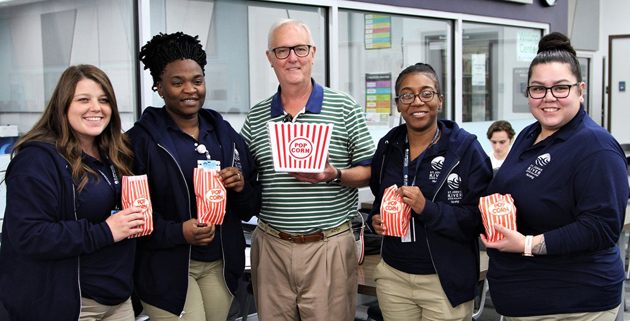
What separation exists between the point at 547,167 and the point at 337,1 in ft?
10.7

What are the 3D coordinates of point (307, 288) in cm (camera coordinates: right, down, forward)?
(-3, 55, 260)

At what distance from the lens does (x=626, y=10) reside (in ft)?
37.0

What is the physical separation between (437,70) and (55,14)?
386 centimetres

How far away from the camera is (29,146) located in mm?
2088

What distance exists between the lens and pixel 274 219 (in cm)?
262

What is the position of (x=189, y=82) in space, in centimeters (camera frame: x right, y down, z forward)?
(-50, -31, 242)

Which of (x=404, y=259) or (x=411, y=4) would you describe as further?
(x=411, y=4)

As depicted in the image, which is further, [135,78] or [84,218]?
[135,78]

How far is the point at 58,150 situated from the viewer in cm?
212

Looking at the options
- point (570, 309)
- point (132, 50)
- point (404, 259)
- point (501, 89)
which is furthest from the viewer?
point (501, 89)

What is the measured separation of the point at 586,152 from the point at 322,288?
47.0 inches

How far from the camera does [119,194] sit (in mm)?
2252

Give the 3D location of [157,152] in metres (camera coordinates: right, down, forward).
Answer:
(-0.62, -0.03, 2.38)

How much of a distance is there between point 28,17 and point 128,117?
80cm

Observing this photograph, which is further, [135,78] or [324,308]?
[135,78]

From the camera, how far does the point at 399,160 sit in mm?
2461

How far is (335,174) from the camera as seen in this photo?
2432 millimetres

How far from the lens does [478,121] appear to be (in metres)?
6.71

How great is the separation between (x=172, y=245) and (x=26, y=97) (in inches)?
67.8

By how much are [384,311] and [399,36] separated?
379 centimetres

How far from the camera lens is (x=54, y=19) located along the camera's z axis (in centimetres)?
354

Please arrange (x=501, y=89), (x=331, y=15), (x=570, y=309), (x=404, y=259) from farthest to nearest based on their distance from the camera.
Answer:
(x=501, y=89) > (x=331, y=15) > (x=404, y=259) > (x=570, y=309)
